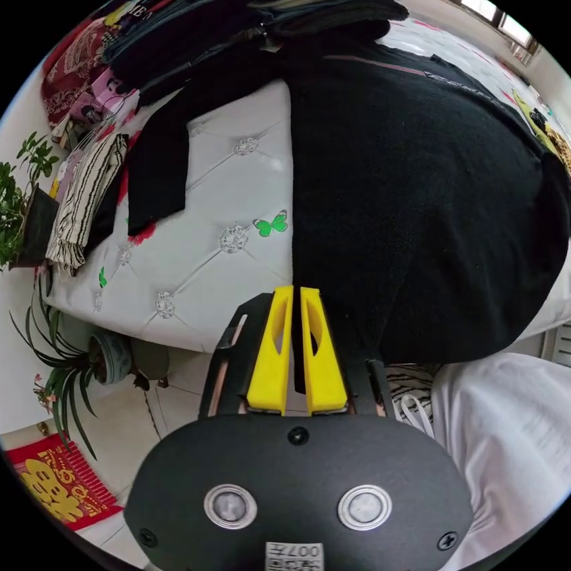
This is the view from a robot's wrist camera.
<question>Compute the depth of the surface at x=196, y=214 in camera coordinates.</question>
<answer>18.3 centimeters from the camera.</answer>
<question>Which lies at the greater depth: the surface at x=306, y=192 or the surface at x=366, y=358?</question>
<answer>It would be the surface at x=306, y=192.</answer>
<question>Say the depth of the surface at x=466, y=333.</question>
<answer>12.0 centimeters, roughly.</answer>
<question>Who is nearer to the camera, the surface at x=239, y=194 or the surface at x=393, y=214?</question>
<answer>The surface at x=393, y=214 is closer to the camera.</answer>
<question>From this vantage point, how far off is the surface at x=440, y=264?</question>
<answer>The surface at x=440, y=264 sits about 12.7 centimeters away.</answer>
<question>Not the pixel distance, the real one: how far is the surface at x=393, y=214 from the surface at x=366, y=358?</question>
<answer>Roughly 12.7 centimeters in a straight line.</answer>
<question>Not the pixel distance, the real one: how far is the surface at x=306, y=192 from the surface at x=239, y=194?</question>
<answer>Around 6.8 centimeters, point to point.</answer>
